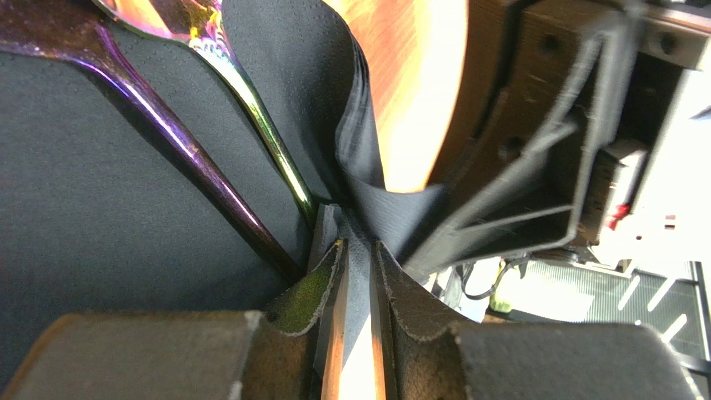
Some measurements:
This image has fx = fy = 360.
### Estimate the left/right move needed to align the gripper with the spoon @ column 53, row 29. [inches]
2.0 in to the left.

